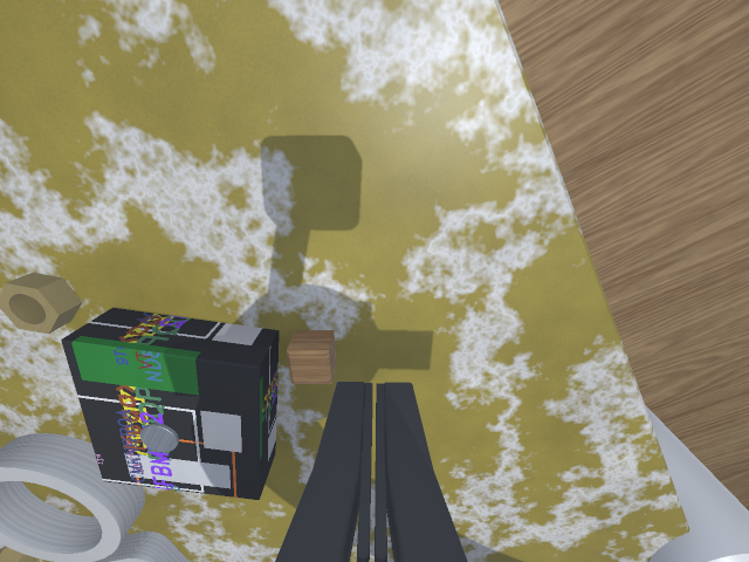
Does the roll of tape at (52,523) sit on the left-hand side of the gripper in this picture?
Yes.
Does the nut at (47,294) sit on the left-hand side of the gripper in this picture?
Yes.
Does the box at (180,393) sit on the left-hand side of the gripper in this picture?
Yes.
